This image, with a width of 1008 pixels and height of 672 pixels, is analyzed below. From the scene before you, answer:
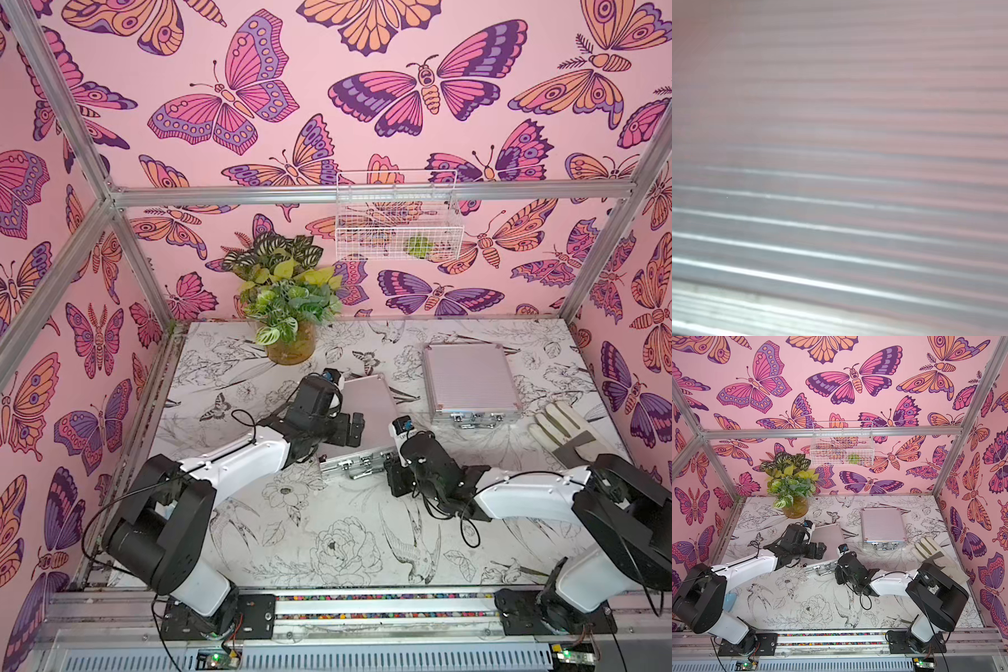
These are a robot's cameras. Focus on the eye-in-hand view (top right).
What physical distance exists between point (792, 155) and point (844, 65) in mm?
24

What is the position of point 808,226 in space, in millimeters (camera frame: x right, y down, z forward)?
(-6, 11, 73)

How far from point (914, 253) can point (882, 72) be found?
3.9 cm

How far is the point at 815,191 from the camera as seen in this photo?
7.7cm

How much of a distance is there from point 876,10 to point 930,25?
0.014 metres

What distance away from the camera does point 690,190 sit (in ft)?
0.262

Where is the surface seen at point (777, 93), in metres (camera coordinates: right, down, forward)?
(-0.015, -0.016, 0.090)

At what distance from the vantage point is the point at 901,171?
0.076 m

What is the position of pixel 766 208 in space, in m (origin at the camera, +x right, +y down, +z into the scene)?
(-0.015, 0.008, 0.076)

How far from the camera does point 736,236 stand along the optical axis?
0.241ft

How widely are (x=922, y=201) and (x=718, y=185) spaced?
0.139 ft

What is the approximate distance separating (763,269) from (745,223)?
0.034 ft

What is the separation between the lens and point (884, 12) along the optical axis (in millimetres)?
95

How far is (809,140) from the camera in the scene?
0.083 metres

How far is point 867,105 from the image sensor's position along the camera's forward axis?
0.277 feet

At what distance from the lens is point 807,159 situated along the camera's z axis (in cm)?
8.1

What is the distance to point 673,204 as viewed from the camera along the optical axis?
79 millimetres

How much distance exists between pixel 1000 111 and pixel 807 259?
0.048 meters
